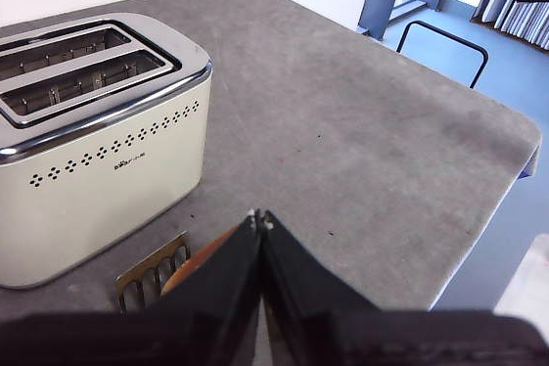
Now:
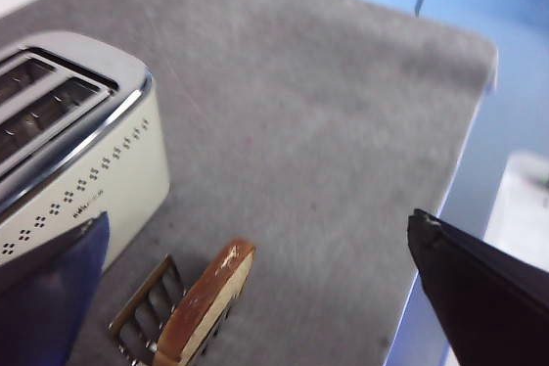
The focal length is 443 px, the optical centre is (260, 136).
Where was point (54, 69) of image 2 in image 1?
[129, 41]
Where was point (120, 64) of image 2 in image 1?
[187, 49]
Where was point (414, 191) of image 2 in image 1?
[434, 243]
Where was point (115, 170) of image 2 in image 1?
[160, 138]
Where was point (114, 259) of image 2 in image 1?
[133, 231]
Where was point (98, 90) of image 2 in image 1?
[163, 65]
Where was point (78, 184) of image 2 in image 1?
[127, 138]
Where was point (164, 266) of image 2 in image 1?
[180, 242]
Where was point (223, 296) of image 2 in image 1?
hidden
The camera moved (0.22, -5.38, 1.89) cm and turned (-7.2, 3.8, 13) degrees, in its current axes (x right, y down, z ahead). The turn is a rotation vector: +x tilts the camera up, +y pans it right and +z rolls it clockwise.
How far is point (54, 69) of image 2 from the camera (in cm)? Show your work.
Match in image 1: (129, 41)
Lens distortion: small
Corrected for the turn = (129, 41) rotated by (7.2, -3.8, -13) degrees = (66, 16)
Shift in y = 16 - 69 = -53 px
Pixels from centre = 16 - 136 = -120 px
Depth = (focal length × move down - pixels from centre × move ahead) / shift = (443 × (-5.38) - (-120) × 1.89) / (-53) = (-2383.34 - (-226.8)) / (-53) = -2156.54 / (-53) = 40.7 cm
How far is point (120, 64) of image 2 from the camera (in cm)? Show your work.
Match in image 1: (187, 49)
Lens distortion: small
Corrected for the turn = (187, 49) rotated by (7.2, -3.8, -13) degrees = (129, 11)
Shift in y = 11 - 64 = -53 px
Pixels from centre = 11 - 136 = -125 px
Depth = (focal length × move down - pixels from centre × move ahead) / shift = (443 × (-5.38) - (-125) × 1.89) / (-53) = (-2383.34 - (-236.25)) / (-53) = -2147.09 / (-53) = 40.5 cm
